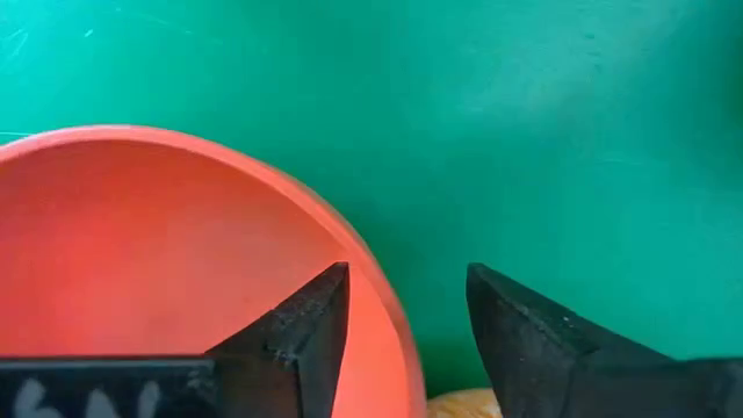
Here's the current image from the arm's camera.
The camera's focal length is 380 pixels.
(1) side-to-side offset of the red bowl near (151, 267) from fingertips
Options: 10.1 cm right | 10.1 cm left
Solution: 10.1 cm left
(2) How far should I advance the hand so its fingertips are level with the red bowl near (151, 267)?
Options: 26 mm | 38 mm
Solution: 38 mm
